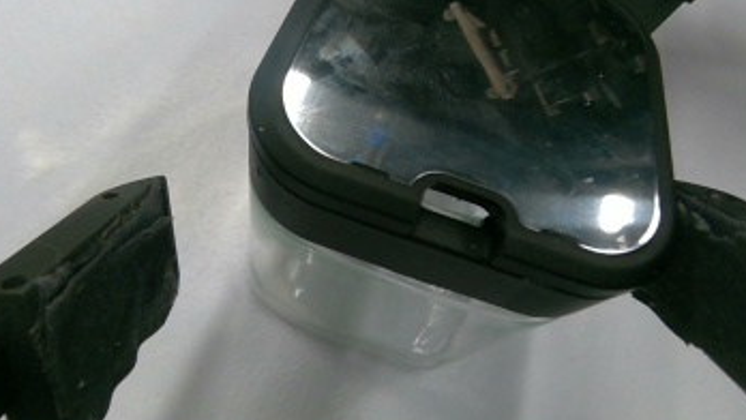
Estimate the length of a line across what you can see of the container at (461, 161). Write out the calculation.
Physical size ≈ 7.4 cm
Edges: (252, 149), (668, 142)
Size in pixels = √((668 - 252)² + (149 - 142)²) = 416 px
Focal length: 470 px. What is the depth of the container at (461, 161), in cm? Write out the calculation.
Depth = focal length · physical size / size in pixels = 470 · 7.4 / 416 = 8.4 cm
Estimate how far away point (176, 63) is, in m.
0.184
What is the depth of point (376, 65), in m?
0.086
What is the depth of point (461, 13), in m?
0.098
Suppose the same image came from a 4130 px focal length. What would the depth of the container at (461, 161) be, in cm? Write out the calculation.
Depth = focal length · physical size / size in pixels = 4130 · 7.4 / 416 = 73.5 cm
